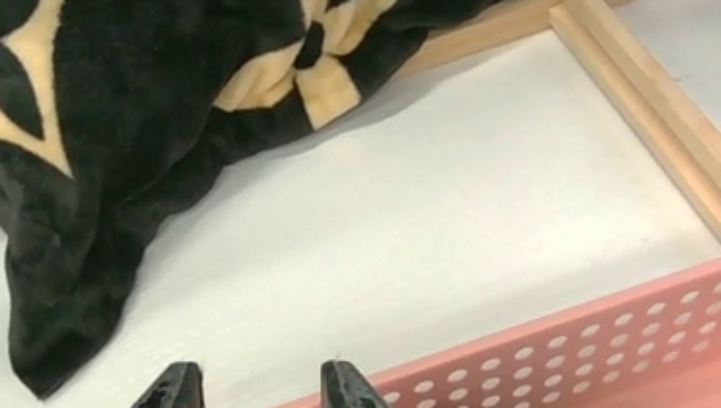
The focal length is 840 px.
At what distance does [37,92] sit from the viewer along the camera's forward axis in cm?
42.9

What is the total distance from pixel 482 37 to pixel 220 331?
26.3cm

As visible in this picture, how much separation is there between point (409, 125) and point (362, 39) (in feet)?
0.201

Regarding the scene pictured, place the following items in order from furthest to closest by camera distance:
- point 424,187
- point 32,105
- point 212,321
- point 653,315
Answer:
point 424,187 > point 212,321 > point 32,105 > point 653,315

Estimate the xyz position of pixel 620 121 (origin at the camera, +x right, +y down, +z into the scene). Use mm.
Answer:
(155, -48, 532)

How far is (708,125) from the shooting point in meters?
0.470

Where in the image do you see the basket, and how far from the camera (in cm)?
(652, 337), 38.1 cm

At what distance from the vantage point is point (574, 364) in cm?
37.7

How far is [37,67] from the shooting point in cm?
42.7

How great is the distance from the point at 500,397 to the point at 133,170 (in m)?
0.235

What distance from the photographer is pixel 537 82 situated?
22.05 inches

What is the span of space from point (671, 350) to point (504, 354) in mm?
91

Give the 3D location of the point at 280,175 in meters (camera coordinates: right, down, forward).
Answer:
(-0.051, -0.017, 0.534)

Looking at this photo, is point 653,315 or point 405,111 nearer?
point 653,315

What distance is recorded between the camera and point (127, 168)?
18.20 inches

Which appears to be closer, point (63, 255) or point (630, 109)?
point (63, 255)

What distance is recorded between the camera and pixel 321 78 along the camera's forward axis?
52.8 cm

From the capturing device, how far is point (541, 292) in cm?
46.2
